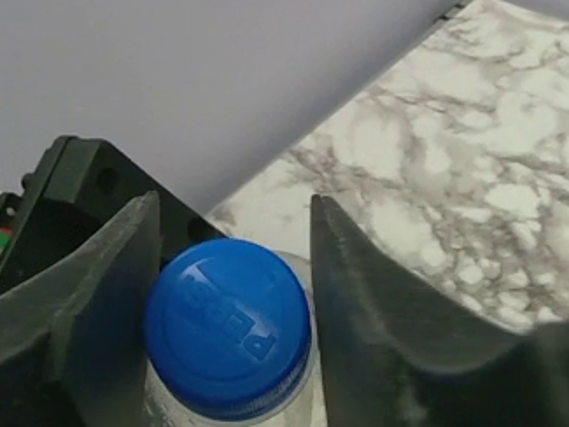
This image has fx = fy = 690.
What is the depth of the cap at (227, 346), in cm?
11.8
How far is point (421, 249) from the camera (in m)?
0.710
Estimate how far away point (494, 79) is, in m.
0.840
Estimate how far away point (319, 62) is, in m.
0.905
